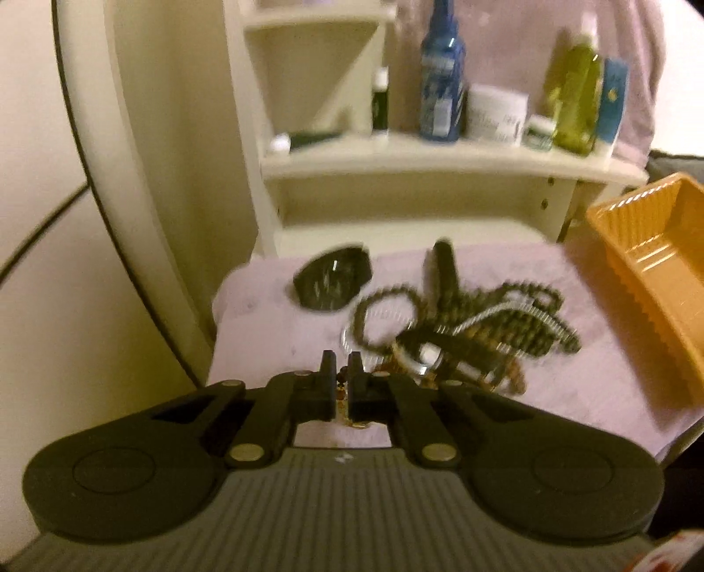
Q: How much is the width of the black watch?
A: To grasp the black watch, the gripper must open about 4.8 cm.
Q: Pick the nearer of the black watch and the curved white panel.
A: Between the black watch and the curved white panel, the one closer to the camera is the black watch.
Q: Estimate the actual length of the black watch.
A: End to end, the black watch spans about 6.8 cm.
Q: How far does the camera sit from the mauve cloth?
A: From where the picture was taken, the mauve cloth is about 24.2 cm away.
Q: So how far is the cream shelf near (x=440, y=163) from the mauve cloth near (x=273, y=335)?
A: Between the cream shelf and the mauve cloth, the distance is 20.1 cm.
